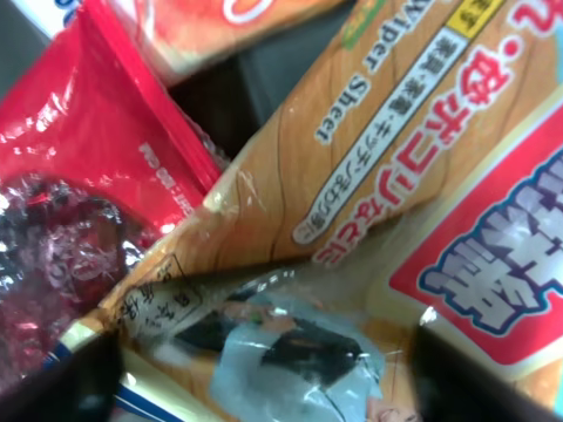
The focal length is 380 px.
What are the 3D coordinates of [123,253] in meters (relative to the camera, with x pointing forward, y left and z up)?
(0.094, 0.039, -0.011)

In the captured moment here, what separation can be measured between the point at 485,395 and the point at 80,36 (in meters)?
0.106

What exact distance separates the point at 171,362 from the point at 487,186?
3.11 inches

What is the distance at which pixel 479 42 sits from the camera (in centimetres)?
6.5

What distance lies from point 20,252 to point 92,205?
2.5cm

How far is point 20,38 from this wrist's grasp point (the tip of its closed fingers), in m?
0.103

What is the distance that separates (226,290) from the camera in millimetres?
87

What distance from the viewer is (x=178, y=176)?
8.9 cm

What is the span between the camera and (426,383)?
0.280ft

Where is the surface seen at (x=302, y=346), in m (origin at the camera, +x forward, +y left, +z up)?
(0.087, -0.005, -0.031)

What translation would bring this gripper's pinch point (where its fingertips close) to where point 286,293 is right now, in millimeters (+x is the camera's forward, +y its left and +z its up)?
(-9, -6, 15)

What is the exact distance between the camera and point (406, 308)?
89mm

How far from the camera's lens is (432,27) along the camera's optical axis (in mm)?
65

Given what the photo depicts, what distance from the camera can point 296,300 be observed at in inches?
3.40

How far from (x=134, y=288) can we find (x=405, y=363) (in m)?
0.067

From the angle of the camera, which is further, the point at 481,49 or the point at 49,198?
the point at 49,198

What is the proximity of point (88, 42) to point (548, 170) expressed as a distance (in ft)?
0.319

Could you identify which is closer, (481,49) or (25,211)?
(481,49)

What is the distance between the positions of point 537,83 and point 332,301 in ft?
0.188

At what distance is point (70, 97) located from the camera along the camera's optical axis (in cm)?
8.6

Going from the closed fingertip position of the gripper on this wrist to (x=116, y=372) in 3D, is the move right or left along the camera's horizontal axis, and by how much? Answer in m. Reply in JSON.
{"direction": "left", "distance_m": 0.035}

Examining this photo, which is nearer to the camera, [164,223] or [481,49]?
[481,49]

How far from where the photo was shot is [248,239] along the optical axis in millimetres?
82

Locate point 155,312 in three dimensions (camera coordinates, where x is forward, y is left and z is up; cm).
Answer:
(8.7, 2.9, -2.4)
